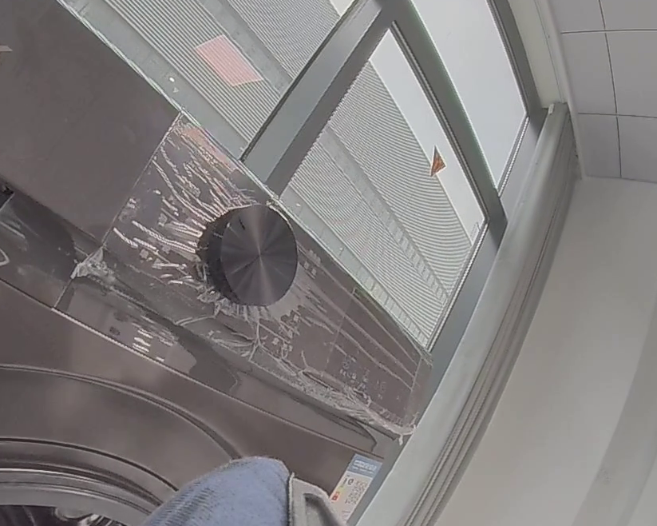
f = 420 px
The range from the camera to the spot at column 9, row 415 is 0.17 m.
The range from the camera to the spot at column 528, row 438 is 2.22 m.
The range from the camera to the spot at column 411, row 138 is 1.63 m.
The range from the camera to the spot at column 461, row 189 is 2.06 m.
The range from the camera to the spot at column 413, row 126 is 1.62 m.
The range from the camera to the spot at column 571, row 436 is 2.12 m.
